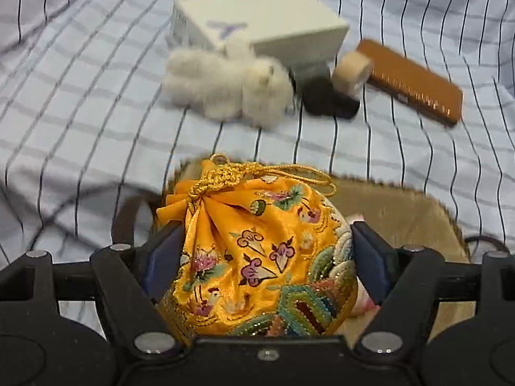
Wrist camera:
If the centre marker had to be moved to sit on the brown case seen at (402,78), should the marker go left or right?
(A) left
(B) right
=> B
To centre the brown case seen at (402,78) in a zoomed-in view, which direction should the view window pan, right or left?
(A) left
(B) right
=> B
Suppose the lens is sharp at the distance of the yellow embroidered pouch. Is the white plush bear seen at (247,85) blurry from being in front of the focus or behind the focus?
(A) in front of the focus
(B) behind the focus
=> B
